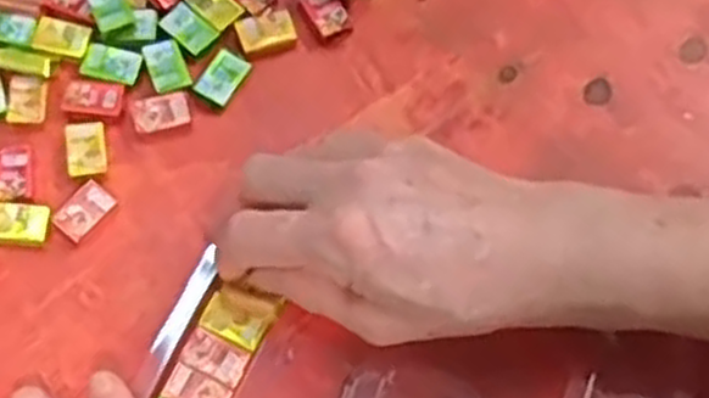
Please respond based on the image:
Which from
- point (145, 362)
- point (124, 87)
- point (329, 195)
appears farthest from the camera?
point (124, 87)

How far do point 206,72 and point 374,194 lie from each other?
130 mm

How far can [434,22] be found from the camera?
0.464m

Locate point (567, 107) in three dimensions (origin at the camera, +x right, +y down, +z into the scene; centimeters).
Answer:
(9.6, -4.1, 45.0)

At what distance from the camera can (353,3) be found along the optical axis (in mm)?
456

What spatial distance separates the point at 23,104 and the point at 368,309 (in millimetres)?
185

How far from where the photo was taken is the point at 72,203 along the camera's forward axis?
0.398m

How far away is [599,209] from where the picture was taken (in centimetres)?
36.0

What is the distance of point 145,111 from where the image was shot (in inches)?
16.57

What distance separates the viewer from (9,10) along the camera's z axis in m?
0.433

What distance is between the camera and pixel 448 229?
34.5 cm

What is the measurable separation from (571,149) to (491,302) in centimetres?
12.4

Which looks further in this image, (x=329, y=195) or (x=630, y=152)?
(x=630, y=152)

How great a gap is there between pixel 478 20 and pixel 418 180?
0.143 m

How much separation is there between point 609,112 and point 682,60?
0.045 meters

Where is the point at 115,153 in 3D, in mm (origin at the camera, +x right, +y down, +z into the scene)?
(-106, -20, 418)

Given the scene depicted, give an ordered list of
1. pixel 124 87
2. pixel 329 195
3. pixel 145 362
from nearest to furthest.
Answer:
pixel 329 195 → pixel 145 362 → pixel 124 87

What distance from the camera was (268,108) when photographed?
435mm

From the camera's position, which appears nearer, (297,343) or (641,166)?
(297,343)

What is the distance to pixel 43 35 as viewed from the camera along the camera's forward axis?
43.2cm

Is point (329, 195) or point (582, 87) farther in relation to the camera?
point (582, 87)

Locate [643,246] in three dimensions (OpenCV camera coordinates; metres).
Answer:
(0.102, 0.017, 0.349)

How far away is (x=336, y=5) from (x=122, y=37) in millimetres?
100
